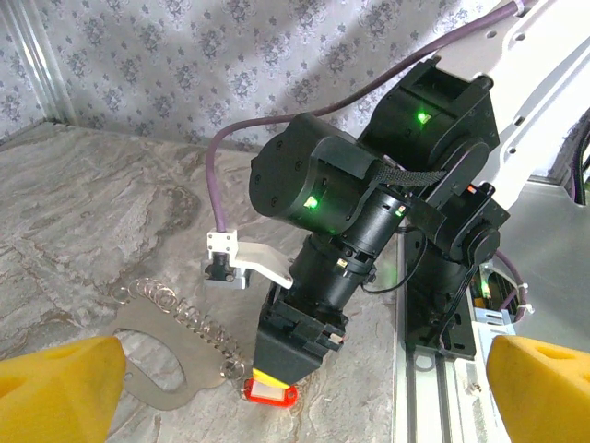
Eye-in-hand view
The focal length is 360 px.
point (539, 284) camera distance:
45.0 centimetres
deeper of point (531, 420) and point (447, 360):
point (447, 360)
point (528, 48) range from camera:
24.4 centimetres
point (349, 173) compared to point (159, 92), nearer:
point (349, 173)
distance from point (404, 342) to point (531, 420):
31.8 centimetres
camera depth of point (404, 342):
37.8 centimetres
